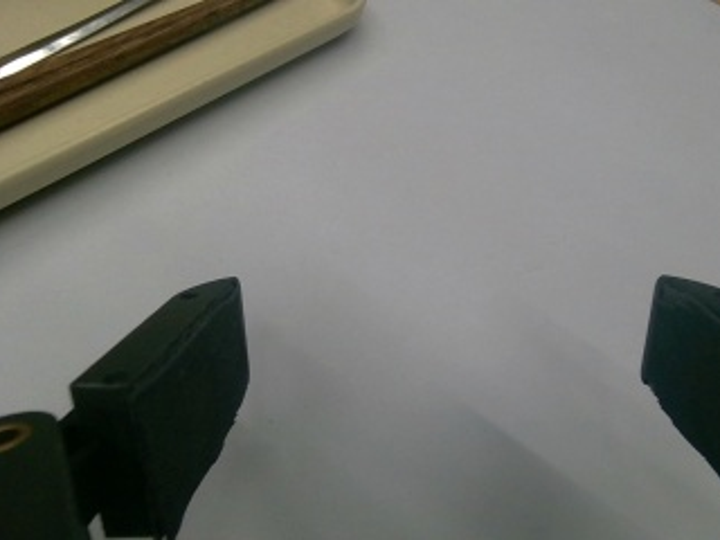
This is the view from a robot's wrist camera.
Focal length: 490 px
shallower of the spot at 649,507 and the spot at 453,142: The spot at 649,507.
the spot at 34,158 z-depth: 127 mm.
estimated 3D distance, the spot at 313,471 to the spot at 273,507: 10 mm.
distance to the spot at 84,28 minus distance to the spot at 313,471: 70 mm.
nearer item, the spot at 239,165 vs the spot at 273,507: The spot at 273,507.
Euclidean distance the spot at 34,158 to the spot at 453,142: 127 mm.
